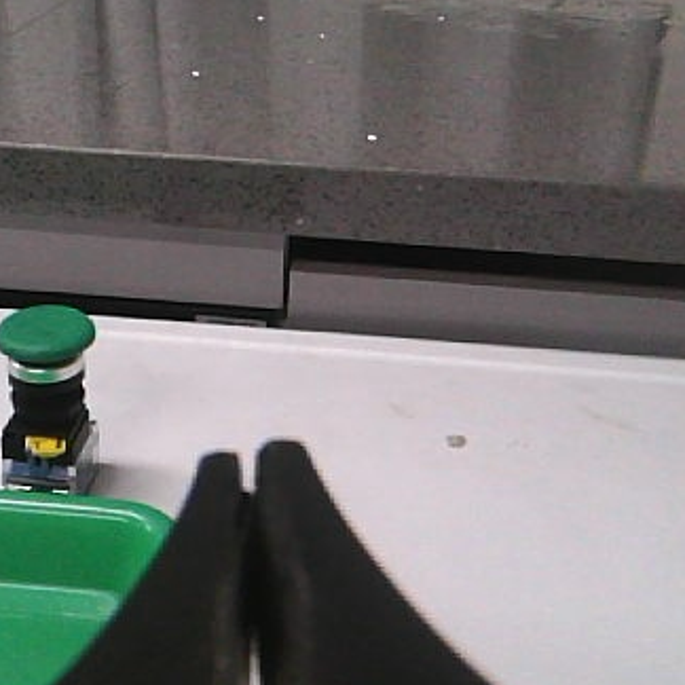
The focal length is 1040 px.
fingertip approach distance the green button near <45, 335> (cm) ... 25.9
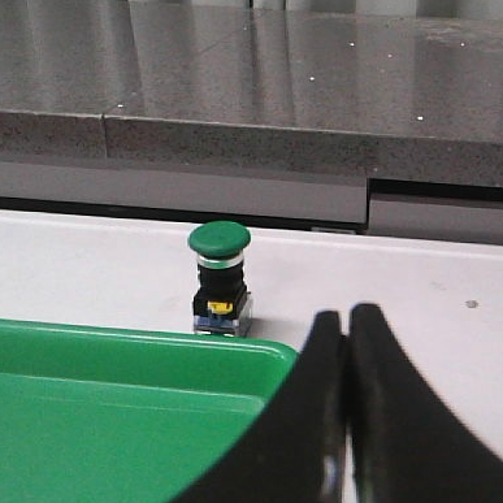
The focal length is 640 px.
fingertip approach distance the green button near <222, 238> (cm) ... 26.1
